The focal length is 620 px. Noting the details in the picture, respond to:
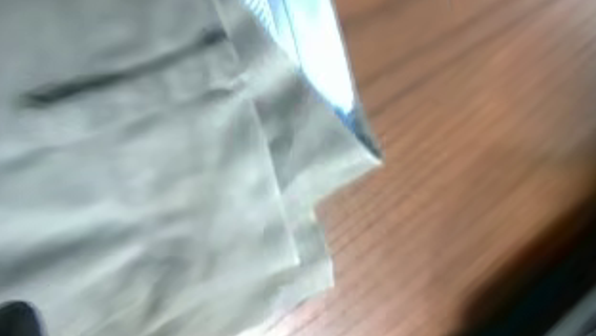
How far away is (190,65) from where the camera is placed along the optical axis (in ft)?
0.554

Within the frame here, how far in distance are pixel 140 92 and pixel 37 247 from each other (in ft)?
0.156

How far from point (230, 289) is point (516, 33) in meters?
0.139

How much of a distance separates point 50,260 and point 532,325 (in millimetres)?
192

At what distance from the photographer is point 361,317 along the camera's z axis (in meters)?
0.232

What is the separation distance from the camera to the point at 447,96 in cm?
22.0

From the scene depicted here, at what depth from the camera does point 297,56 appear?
18.4 cm

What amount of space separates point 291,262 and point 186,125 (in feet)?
0.203

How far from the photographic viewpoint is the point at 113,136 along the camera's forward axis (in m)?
0.165

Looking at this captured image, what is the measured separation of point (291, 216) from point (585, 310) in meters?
0.144

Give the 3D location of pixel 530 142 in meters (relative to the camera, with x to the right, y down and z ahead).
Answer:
(0.095, -0.011, 0.250)

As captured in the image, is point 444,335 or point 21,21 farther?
point 444,335

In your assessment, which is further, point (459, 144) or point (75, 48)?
point (459, 144)

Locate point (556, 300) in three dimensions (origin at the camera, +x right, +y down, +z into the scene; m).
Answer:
(0.110, 0.056, 0.264)

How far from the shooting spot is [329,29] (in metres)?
0.187

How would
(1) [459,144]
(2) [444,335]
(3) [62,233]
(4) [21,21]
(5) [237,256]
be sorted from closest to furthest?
(4) [21,21] < (3) [62,233] < (5) [237,256] < (1) [459,144] < (2) [444,335]

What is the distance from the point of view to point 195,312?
19.5cm

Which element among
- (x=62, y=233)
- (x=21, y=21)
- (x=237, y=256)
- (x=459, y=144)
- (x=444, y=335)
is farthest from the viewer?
(x=444, y=335)

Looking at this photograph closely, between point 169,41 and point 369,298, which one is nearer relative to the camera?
point 169,41

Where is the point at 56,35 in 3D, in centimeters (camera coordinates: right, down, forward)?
(-5.8, -3.2, 15.0)

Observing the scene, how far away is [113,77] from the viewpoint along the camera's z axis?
0.525ft

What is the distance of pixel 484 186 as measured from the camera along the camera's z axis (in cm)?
24.4

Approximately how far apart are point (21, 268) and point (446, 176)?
14.4 centimetres
